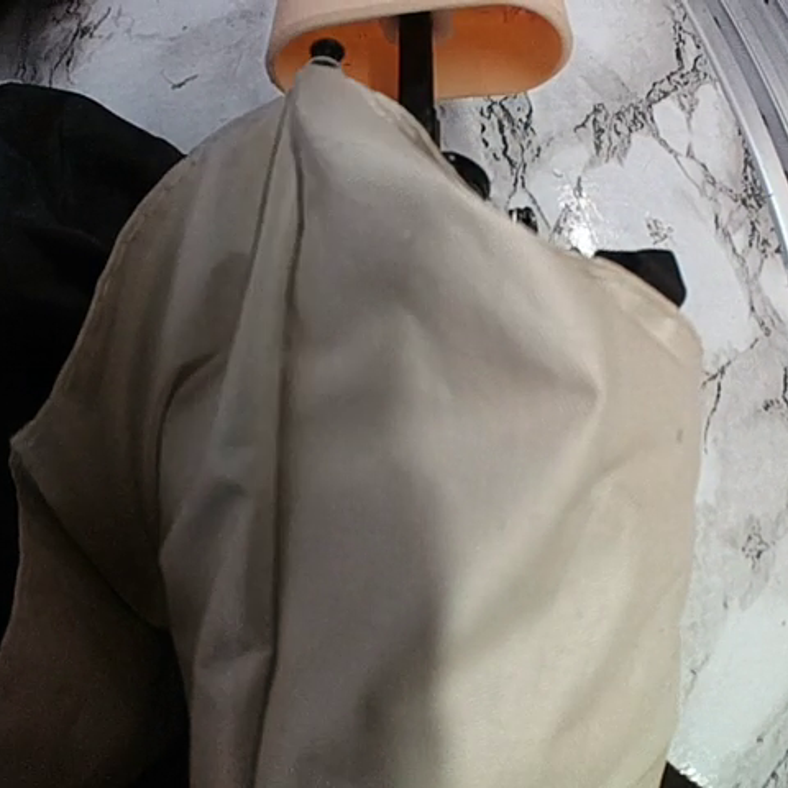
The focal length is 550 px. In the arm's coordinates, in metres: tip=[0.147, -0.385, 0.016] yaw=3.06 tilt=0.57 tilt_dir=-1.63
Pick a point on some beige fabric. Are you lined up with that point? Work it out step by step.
Beige fabric: at (363, 439)
Going straight down, the gripper lands at: (411, 676)
Gap right in the image: about -0.002 m
Gap up in the image: about 0.043 m
Image right, in the arm's axes = (cos(yaw), sin(yaw)) = (cos(3.06), sin(3.06)) = (-0.997, 0.082)
Image up, in the arm's axes = (-sin(yaw), cos(yaw)) = (-0.082, -0.997)
Move = gap right * image right + gap up * image up = -0.002 * (-0.997, 0.082) + 0.043 * (-0.082, -0.997) = (-0.002, -0.043) m
Goal = tip + move = (0.147, -0.385) + (-0.002, -0.043) = (0.145, -0.428) m
Length of the move = sqrt((-0.002)^2 + (-0.043)^2) = 0.043 m
Lined up (within 0.02 m)? 0.043 >= 0.02, so no
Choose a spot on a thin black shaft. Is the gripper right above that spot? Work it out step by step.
Thin black shaft: at (414, 25)
Going straight down, the gripper lands at: (411, 676)
Gap right in the image: about 0.004 m
Gap up in the image: about 0.112 m
Image right, in the arm's axes = (cos(yaw), sin(yaw)) = (cos(3.06), sin(3.06)) = (-0.997, 0.082)
Image up, in the arm's axes = (-sin(yaw), cos(yaw)) = (-0.082, -0.997)
Move = gap right * image right + gap up * image up = 0.004 * (-0.997, 0.082) + 0.112 * (-0.082, -0.997) = (-0.013, -0.111) m
Goal = tip + move = (0.147, -0.385) + (-0.013, -0.111) = (0.134, -0.496) m
Length of the move = sqrt((-0.013)^2 + (-0.111)^2) = 0.112 m
Lined up (within 0.02 m)? 0.112 >= 0.02, so no
